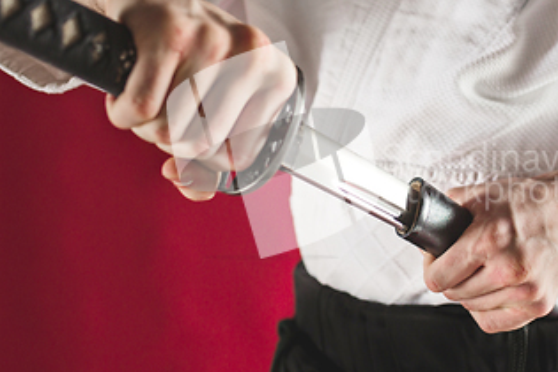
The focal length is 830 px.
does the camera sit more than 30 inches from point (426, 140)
yes
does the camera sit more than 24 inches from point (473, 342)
yes
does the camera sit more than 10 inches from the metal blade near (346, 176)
yes
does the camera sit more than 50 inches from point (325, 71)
no
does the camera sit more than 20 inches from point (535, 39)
yes
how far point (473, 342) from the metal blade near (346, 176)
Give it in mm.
335 millimetres
